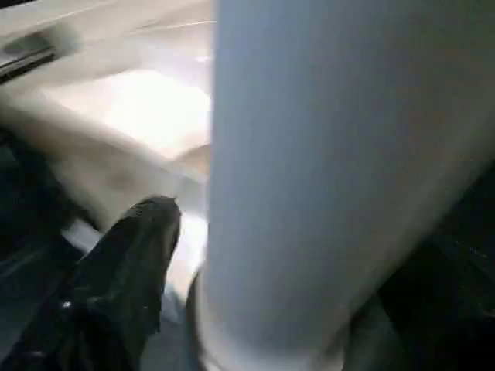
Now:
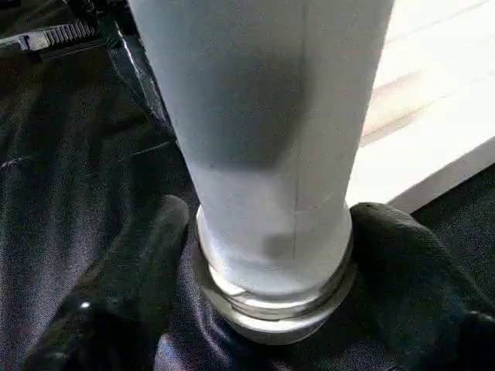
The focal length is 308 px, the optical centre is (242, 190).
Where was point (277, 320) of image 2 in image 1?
out of view
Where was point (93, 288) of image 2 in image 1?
on the gripper
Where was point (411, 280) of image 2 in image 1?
on the gripper
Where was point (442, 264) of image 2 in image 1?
on the gripper
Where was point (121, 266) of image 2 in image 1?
on the gripper
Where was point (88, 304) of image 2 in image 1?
on the gripper
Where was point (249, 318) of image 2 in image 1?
out of view
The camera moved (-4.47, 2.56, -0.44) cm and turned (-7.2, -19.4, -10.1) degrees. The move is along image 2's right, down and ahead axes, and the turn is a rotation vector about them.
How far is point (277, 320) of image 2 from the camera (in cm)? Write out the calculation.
Match in image 1: out of view, so can't triangulate
Estimated depth ≈ 8.7 cm
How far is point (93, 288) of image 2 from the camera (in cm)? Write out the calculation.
Match in image 1: it moves with the camera, so can't triangulate
Estimated depth ≈ 6.1 cm
